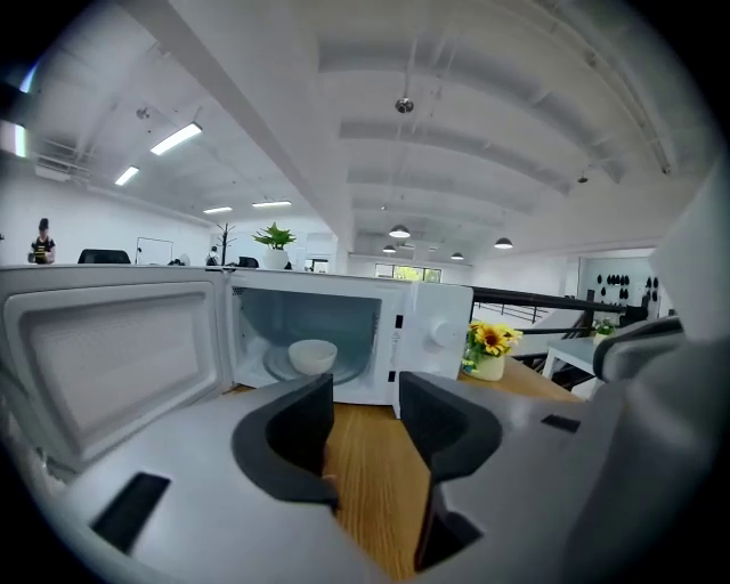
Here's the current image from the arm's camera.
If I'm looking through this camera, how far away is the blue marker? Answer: I'd need a view that shows the blue marker, and this one doesn't.
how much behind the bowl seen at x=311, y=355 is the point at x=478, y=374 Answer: Relative to the camera, the point at x=478, y=374 is deeper than the bowl seen at x=311, y=355 by 0.06 m.
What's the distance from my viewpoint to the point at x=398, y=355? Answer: Seen from the camera, the point at x=398, y=355 lies at a depth of 0.27 m.
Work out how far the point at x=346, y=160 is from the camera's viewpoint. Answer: The point at x=346, y=160 has a depth from the camera of 3.36 m.
